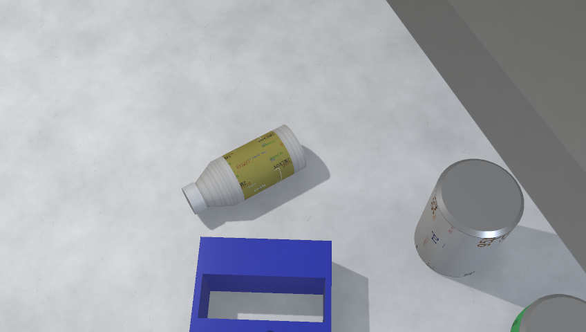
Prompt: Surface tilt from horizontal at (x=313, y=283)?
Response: 90°

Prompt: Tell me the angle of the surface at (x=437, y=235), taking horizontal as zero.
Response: 90°

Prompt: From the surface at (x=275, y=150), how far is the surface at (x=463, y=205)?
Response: 19.2 centimetres

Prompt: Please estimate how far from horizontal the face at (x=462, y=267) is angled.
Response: 90°

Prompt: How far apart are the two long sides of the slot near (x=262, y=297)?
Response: 3.9 centimetres

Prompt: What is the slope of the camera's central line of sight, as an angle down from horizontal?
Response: 61°

